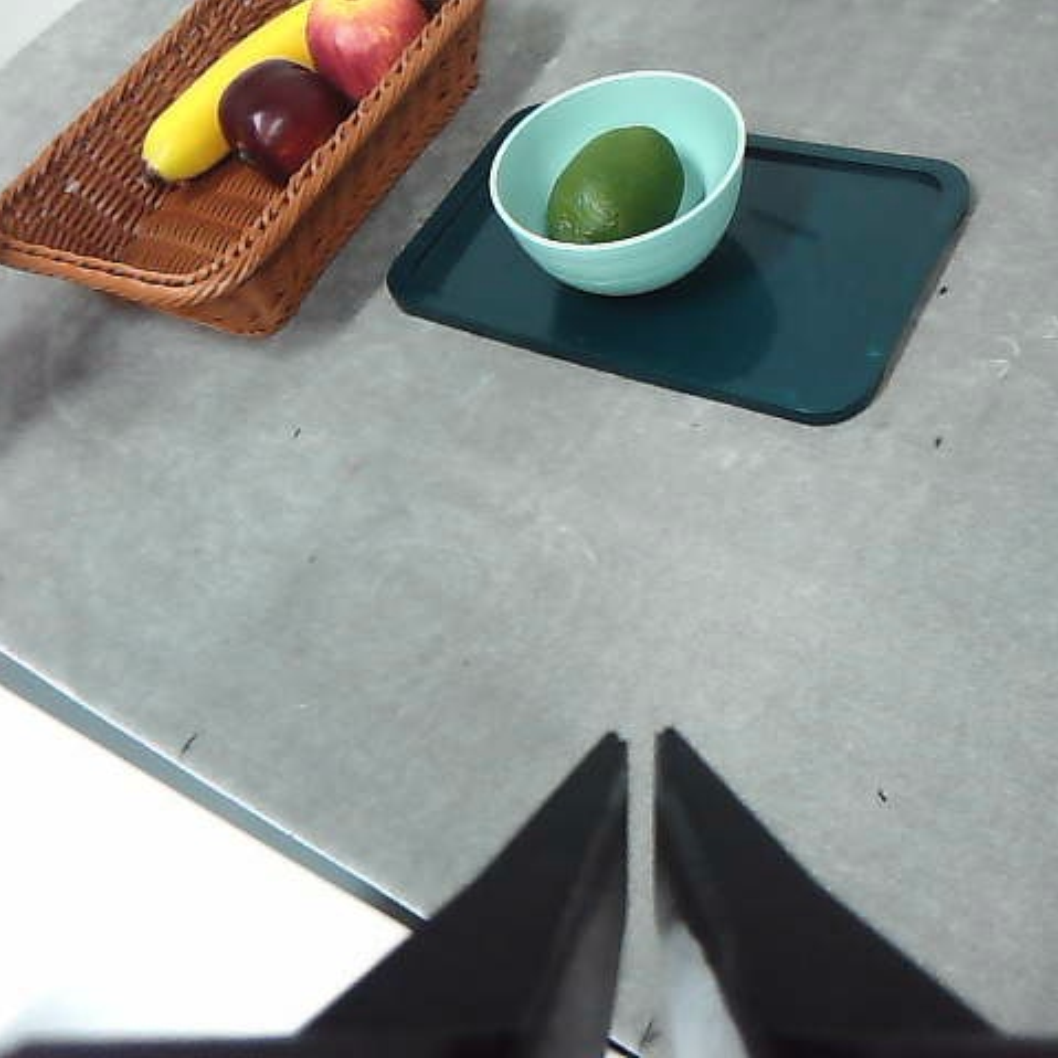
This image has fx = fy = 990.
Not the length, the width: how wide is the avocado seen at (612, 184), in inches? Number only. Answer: 2.3
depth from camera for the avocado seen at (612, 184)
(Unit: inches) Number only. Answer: 17.5
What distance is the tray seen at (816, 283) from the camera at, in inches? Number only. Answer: 18.4
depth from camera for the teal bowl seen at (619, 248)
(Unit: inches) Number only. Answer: 16.7
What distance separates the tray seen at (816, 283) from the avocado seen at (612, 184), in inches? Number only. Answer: 4.1
